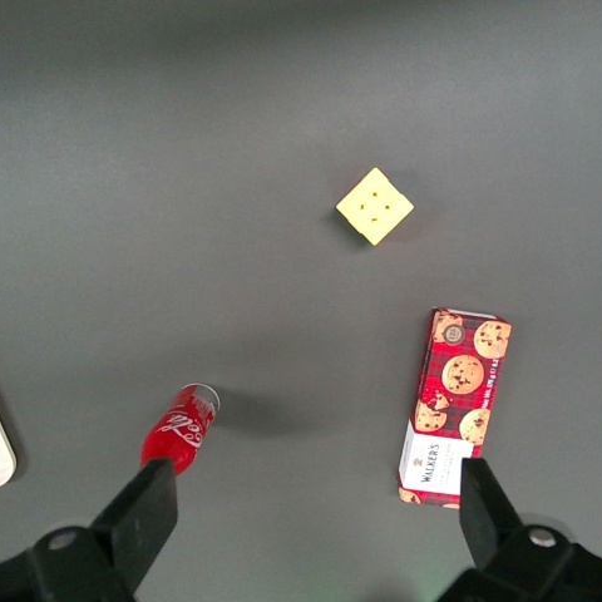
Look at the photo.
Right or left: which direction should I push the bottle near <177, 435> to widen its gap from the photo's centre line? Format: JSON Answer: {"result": "left"}
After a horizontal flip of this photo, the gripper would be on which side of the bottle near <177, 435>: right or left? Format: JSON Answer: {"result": "left"}
